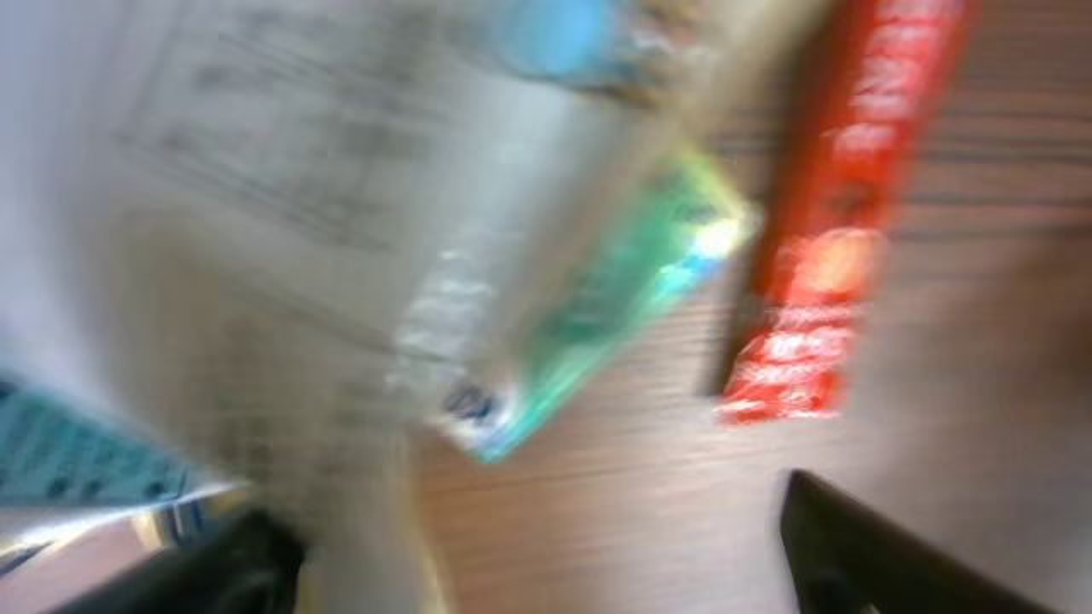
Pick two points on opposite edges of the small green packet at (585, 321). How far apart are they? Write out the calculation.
True size ≈ 9.2 cm
Endpoints: (462, 445), (725, 182)
Apparent size = √((725 − 462)² + (445 − 182)²) = 372 px
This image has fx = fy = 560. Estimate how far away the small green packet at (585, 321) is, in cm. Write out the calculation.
Distance = focal length × true size / apparent size = 560 × 9.2 / 372 = 13.8 cm
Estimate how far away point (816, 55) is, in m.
0.118
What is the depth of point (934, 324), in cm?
15.7
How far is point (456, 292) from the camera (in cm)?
11.6
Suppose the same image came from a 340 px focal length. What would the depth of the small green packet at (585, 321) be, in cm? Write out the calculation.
Distance = focal length × true size / apparent size = 340 × 9.2 / 372 = 8.4 cm
